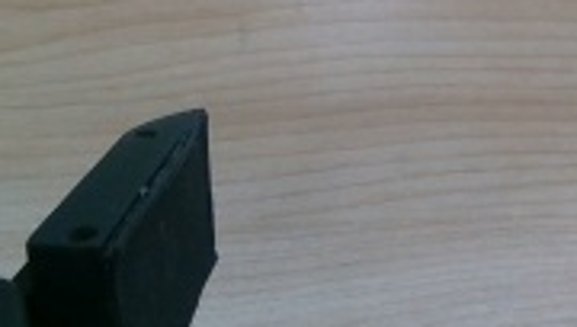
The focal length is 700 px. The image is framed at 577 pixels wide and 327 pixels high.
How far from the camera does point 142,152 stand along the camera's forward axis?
0.294 feet

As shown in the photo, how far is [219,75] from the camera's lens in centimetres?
17.4

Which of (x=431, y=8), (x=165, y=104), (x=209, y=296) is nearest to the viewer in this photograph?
(x=209, y=296)

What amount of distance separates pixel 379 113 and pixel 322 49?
2.4 centimetres

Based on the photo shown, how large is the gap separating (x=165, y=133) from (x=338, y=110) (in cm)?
8.2

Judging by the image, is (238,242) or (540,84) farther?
(540,84)

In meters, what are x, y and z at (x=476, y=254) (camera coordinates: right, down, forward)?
(0.042, 0.021, 0.154)

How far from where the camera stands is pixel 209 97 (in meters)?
0.170

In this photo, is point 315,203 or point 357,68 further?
point 357,68

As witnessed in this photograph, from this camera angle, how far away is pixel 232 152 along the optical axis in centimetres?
16.2

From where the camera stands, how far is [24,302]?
0.071 meters

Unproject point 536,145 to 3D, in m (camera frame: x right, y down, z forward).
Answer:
(0.064, -0.004, 0.173)

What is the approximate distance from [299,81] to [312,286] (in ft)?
0.179

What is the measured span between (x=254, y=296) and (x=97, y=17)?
8.4cm

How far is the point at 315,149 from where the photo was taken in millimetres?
165

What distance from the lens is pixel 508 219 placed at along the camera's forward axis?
16.0 cm

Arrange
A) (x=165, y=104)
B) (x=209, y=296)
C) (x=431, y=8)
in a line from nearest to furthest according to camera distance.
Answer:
(x=209, y=296)
(x=165, y=104)
(x=431, y=8)

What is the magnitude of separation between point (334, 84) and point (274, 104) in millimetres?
17

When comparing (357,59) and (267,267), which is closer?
(267,267)

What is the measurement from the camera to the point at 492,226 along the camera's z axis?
0.159 m

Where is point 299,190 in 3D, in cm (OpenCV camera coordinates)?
(0.3, 0.6, 15.9)

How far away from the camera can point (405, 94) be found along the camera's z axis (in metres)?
0.177

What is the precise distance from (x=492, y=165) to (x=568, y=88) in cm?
3.8
